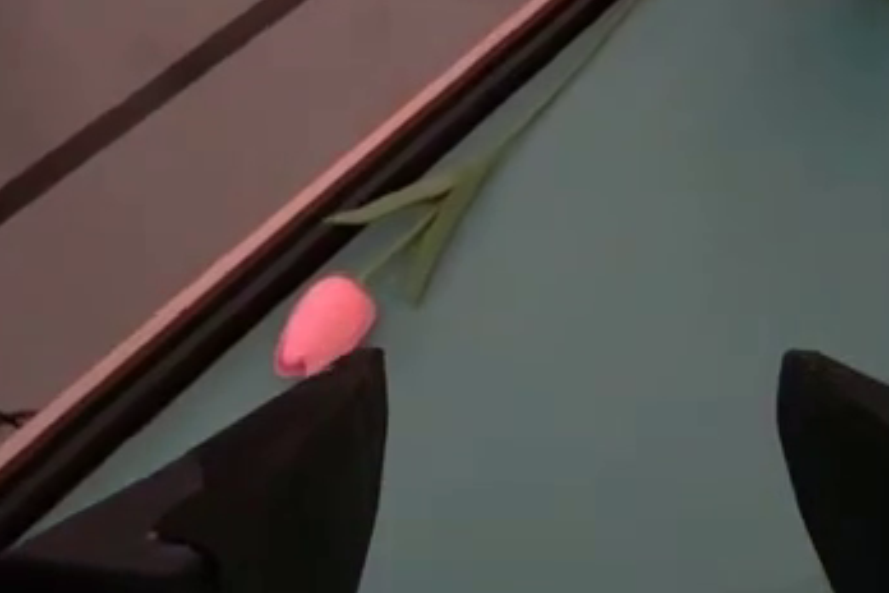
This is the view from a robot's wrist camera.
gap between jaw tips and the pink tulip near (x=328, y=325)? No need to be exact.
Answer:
27 cm
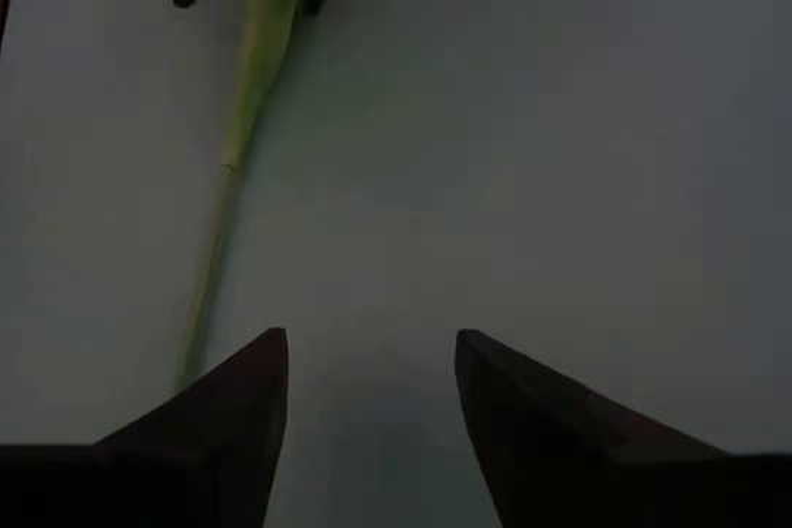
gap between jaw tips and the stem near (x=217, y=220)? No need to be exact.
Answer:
7 cm
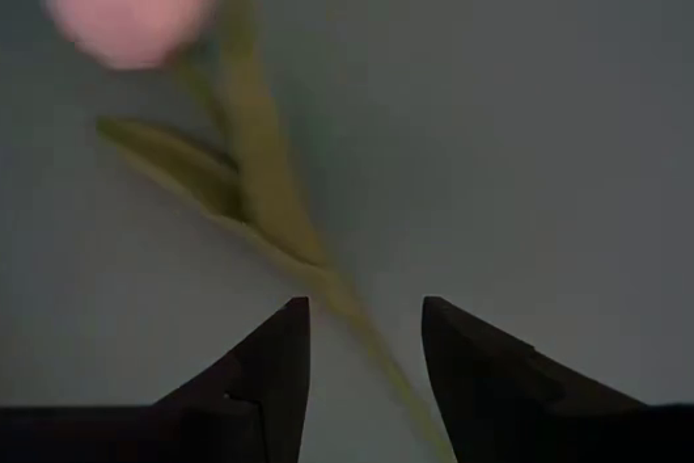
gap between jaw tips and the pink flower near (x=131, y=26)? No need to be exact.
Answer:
10 cm
